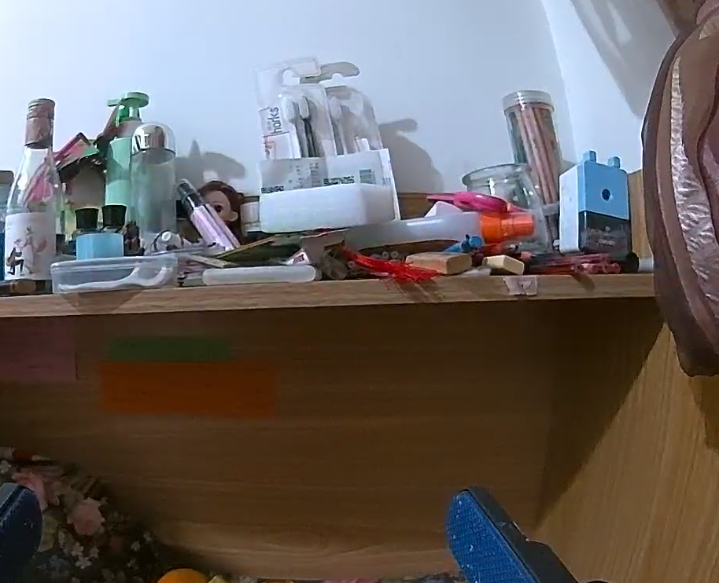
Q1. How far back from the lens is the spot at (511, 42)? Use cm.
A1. About 53.1 cm

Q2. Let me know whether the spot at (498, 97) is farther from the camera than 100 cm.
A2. No

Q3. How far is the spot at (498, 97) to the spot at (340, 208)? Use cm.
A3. About 33.0 cm

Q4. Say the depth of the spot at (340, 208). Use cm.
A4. About 32.0 cm

